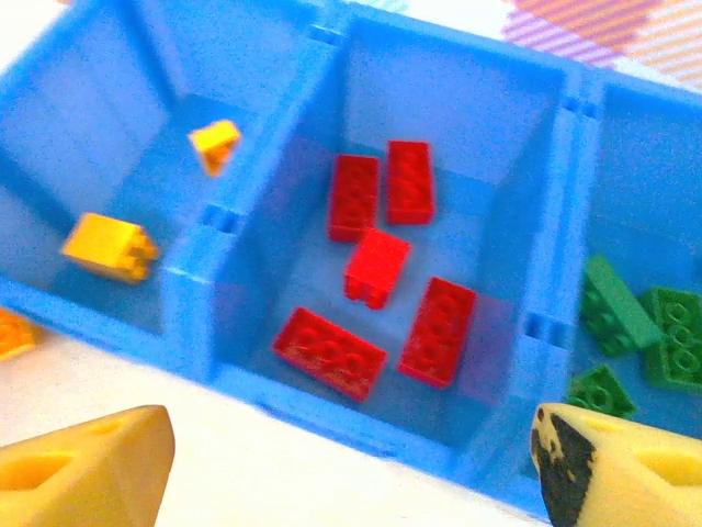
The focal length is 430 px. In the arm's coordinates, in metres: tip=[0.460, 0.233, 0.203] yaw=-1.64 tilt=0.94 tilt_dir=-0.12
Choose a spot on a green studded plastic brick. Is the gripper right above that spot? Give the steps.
Green studded plastic brick: pixel (612, 313)
Going straight down, the gripper lands at: (329, 466)
Error right in the image ≈ 0.178 m
Error up in the image ≈ 0.087 m
Image right, in the arm's axes = (cos(yaw), sin(yaw)) = (cos(-1.64), sin(-1.64)) = (-0.069, -0.998)
Image up, in the arm's axes = (-sin(yaw), cos(yaw)) = (0.998, -0.069)
Move = error right × image right + error up × image up = 0.178 × (-0.069, -0.998) + 0.087 × (0.998, -0.069) = (0.075, -0.184) m
New position = tip + move = (0.460, 0.233) + (0.075, -0.184) = (0.535, 0.049) m
Length of the move = √(0.075² + (-0.184)²) = 0.199 m
Lined up (within 0.02 m)? 0.199 ≥ 0.02, so no
